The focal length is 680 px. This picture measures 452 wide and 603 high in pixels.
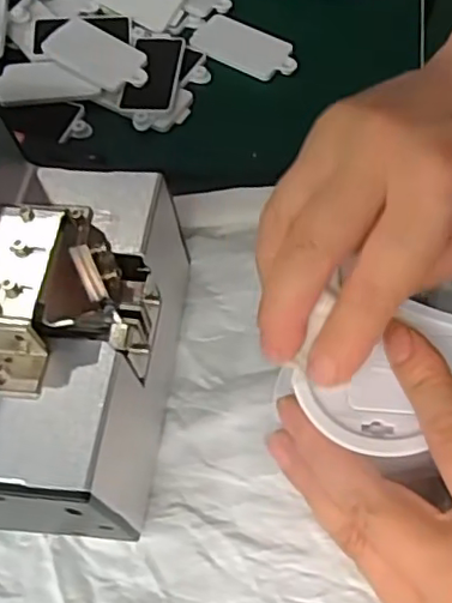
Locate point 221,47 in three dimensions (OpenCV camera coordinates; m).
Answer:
(-0.003, -0.159, 0.409)

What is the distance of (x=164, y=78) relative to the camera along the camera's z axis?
386mm

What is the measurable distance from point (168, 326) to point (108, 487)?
74 millimetres

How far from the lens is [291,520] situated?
0.942ft

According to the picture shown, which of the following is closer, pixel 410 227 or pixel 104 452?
pixel 410 227

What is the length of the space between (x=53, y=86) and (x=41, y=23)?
4.9 centimetres

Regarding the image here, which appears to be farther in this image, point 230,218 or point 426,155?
point 230,218

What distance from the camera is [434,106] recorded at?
0.732 ft

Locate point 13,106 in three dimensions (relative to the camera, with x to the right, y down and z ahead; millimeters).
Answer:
(-123, -116, 397)

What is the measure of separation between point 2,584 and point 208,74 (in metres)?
0.279

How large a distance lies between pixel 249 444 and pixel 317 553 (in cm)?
5.0

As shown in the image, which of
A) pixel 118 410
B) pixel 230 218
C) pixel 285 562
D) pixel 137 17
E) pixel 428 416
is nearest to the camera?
pixel 428 416

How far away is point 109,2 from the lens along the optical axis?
428 millimetres

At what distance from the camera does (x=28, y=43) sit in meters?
0.413

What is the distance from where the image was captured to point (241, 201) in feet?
1.127

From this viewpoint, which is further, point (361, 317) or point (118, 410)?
point (118, 410)

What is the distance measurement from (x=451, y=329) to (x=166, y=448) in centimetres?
13.0

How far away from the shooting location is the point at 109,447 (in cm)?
30.3

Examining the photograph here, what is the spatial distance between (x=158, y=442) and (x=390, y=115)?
171 millimetres

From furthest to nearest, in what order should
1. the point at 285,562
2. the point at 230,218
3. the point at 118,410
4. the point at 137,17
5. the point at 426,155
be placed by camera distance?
the point at 137,17
the point at 230,218
the point at 118,410
the point at 285,562
the point at 426,155

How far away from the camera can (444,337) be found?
265 mm

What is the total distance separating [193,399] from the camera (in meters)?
0.312

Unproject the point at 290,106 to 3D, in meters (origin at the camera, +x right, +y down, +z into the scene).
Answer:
(0.038, -0.115, 0.383)
